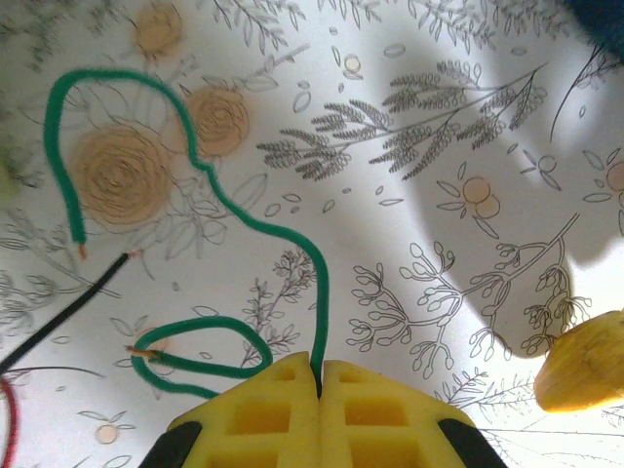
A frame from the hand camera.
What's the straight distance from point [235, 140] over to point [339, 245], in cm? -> about 5.6 cm
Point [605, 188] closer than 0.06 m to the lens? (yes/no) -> no
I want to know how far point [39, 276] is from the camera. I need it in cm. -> about 14.6 cm
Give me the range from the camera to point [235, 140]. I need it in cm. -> about 14.3 cm
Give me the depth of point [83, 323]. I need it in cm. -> about 14.7 cm
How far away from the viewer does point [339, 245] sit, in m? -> about 0.147 m
